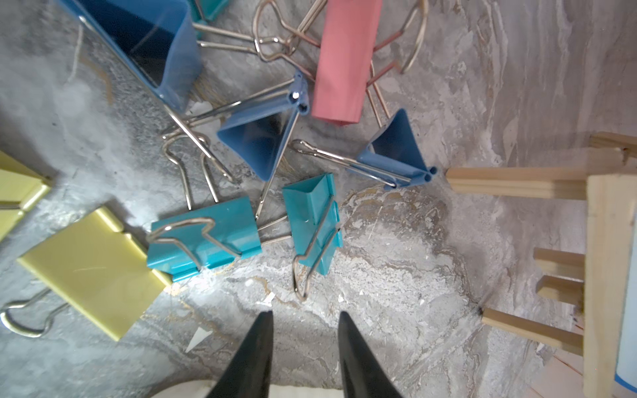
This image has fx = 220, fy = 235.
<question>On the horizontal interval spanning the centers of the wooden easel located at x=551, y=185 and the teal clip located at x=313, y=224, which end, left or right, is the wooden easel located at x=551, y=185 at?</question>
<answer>Right</answer>
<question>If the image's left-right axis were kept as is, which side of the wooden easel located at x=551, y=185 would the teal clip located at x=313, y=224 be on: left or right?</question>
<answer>Left</answer>
